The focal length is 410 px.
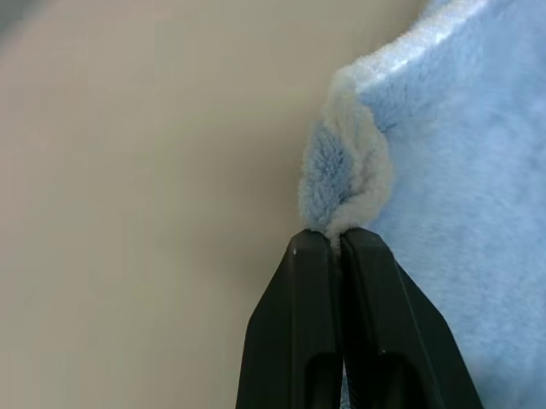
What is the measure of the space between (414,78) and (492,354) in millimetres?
71

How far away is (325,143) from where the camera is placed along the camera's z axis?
9.2 cm

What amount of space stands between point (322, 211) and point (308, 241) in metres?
0.01

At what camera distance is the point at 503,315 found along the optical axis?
0.10 m

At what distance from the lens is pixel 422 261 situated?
4.06 inches

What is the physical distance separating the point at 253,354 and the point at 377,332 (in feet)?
0.06

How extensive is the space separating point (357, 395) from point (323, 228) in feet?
0.11

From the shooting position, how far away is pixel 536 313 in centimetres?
9.8

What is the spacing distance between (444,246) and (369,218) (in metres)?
0.03

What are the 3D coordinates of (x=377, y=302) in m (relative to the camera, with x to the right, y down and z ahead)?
(0.017, 0.016, 0.065)

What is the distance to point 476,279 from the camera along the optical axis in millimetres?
102

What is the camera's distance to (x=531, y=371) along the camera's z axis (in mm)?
93

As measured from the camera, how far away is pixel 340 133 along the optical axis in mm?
92

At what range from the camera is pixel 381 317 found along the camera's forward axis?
63mm

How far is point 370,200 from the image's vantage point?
0.293 ft

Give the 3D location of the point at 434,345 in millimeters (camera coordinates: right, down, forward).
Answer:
(25, 22, 62)

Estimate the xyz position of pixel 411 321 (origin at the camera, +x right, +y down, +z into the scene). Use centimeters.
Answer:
(2.2, 1.8, 6.3)
